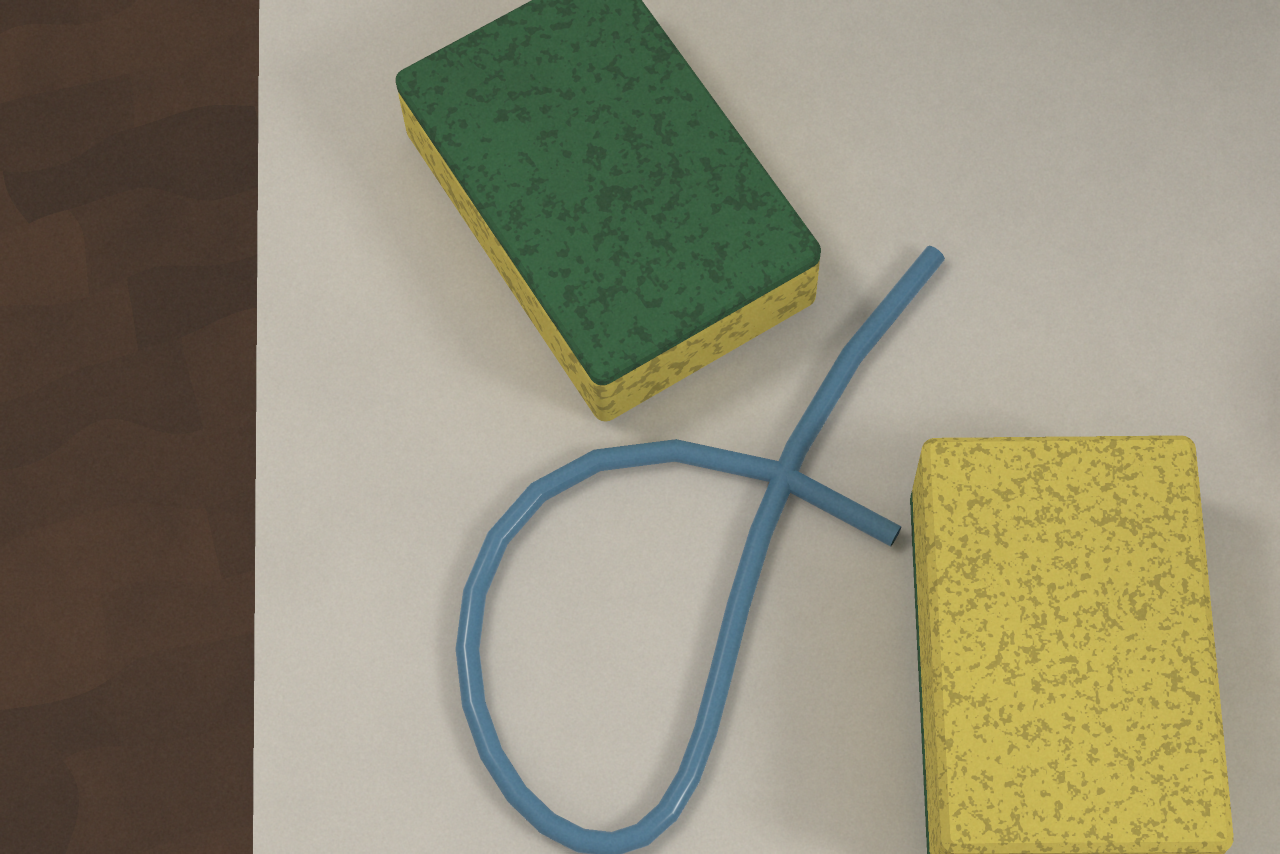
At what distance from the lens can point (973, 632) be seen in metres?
0.602

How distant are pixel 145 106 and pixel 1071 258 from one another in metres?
1.014

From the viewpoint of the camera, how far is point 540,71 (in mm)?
673

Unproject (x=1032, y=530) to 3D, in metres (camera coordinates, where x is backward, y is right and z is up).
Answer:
(-0.611, 0.098, -0.026)

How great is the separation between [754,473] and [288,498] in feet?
0.414

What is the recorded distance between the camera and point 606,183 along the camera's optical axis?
659 mm

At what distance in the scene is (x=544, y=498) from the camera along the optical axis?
65.4 centimetres

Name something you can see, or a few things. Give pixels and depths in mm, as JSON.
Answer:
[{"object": "sponge", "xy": [609, 194], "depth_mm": 658}]

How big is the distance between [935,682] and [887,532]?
2.35 inches

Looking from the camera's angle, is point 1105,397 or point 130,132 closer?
point 1105,397

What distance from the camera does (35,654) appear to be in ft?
4.727

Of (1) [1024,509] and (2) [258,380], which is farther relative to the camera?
(2) [258,380]

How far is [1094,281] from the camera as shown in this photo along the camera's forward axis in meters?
0.680

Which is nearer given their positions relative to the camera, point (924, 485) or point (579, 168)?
point (924, 485)

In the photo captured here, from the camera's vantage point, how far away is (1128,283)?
2.230ft

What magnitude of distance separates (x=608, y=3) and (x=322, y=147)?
0.093 metres

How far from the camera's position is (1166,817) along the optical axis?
0.583 metres

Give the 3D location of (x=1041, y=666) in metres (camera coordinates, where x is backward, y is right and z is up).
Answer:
(-0.598, 0.098, -0.059)
